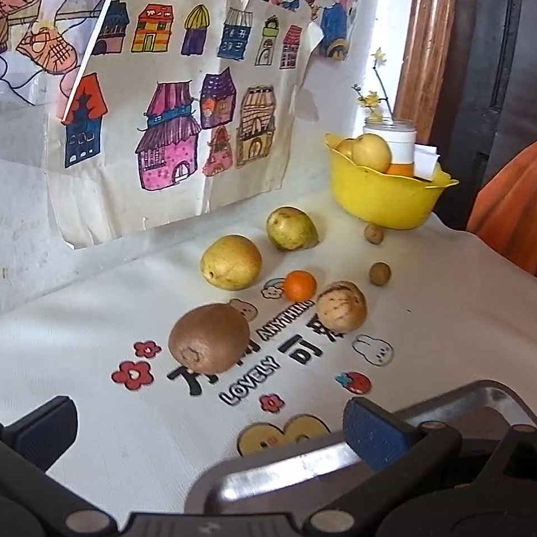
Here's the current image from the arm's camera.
- After flipping this image so top swaps with bottom, is the cloth at pixel (460, 316) on the right or left?
a) right
b) left
- a
- Is the cloth at pixel (460, 316) neither left of the centre nor in the exact middle of the photo?
a) no
b) yes
- b
